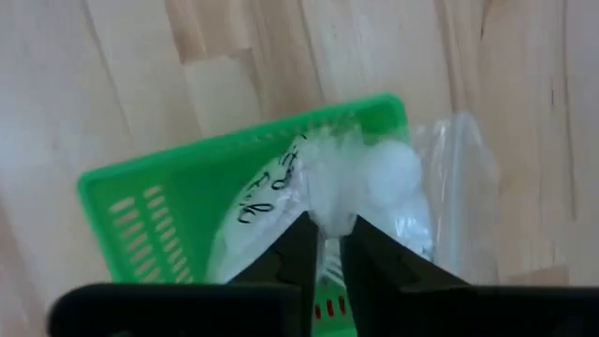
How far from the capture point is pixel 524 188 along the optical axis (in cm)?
19.9

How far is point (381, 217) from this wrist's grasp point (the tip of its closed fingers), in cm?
2.4

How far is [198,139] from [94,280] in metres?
0.124

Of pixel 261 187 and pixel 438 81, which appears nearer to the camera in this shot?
pixel 261 187

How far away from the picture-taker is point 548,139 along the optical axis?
193 mm

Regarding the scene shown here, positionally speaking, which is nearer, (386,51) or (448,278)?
(448,278)

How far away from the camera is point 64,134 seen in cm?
19.0

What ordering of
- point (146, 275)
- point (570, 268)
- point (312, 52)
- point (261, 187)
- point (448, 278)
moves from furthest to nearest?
point (570, 268) → point (312, 52) → point (146, 275) → point (261, 187) → point (448, 278)

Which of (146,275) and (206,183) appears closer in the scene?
(146,275)

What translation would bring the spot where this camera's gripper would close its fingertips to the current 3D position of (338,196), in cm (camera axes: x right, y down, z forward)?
(0.3, -0.9, -0.3)

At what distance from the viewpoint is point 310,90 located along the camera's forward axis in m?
0.187

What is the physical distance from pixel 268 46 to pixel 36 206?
7.24 inches

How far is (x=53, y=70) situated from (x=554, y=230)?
339 millimetres

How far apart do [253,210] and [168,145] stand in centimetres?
10.2

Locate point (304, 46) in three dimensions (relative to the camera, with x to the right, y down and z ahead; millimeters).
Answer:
(3, -74, 182)

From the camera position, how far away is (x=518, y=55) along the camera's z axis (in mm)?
184

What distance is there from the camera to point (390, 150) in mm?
122

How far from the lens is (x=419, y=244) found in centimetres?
12.1

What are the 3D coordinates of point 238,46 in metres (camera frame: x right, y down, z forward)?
(-0.037, -0.074, 0.182)

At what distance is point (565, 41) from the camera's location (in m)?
0.182

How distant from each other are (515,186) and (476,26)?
0.344 feet

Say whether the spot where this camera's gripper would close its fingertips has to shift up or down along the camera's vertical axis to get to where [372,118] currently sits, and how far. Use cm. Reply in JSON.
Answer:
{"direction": "up", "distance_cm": 4.2}

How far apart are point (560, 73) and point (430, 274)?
200mm

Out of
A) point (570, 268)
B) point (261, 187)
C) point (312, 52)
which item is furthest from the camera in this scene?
point (570, 268)

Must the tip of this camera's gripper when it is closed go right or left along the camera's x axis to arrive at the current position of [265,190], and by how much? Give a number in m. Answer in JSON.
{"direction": "left", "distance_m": 0.024}

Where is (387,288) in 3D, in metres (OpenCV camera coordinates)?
(0.018, 0.024, 0.062)

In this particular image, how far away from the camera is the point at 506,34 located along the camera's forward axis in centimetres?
18.1
